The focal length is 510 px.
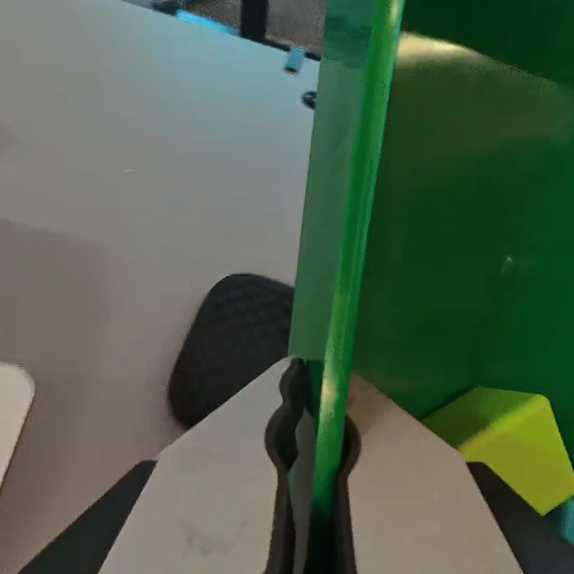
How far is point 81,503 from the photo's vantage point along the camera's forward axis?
42.1cm

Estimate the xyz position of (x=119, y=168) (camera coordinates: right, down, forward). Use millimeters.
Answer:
(-187, -123, 640)

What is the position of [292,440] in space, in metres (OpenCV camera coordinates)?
(0.001, 0.034, 0.108)

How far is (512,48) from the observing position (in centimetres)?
22.4

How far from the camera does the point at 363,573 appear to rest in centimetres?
6.5

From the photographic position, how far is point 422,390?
7.81 inches

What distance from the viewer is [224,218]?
61.9 centimetres

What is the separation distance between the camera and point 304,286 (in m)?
0.156

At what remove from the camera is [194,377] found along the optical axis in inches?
18.68

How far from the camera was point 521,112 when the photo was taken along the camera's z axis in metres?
0.223

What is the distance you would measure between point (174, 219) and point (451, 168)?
43.9 centimetres

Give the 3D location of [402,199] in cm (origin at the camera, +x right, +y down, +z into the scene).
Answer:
(4.5, -3.1, 20.6)

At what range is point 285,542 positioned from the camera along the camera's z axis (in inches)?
2.82
